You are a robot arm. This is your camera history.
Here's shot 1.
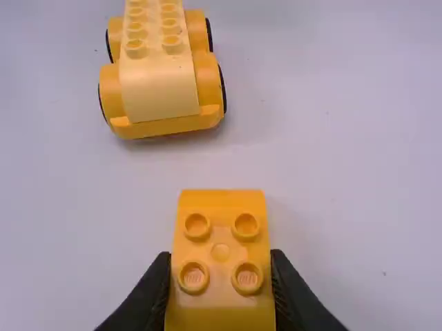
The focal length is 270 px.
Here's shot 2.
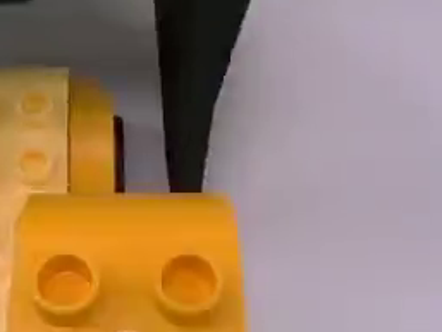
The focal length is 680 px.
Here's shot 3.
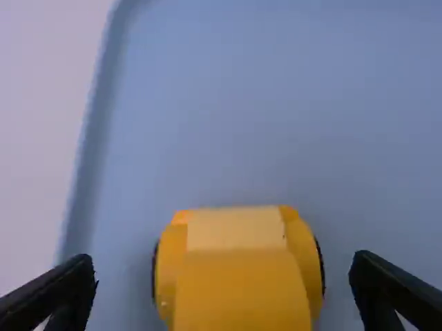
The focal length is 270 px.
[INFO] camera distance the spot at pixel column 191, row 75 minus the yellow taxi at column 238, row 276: 7 cm
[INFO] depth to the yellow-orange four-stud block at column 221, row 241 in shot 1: 9 cm
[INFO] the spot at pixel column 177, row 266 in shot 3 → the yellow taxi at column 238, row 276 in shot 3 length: 2 cm
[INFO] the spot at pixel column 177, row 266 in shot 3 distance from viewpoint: 9 cm
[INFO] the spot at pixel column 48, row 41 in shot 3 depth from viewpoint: 16 cm
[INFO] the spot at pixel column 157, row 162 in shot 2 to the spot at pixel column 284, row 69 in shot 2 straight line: 6 cm
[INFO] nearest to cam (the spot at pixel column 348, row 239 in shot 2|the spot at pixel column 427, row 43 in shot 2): the spot at pixel column 348, row 239 in shot 2
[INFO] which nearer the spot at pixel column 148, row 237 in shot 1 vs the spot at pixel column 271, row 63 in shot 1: the spot at pixel column 148, row 237 in shot 1
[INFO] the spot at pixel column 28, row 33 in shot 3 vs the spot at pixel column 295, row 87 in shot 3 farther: the spot at pixel column 28, row 33 in shot 3
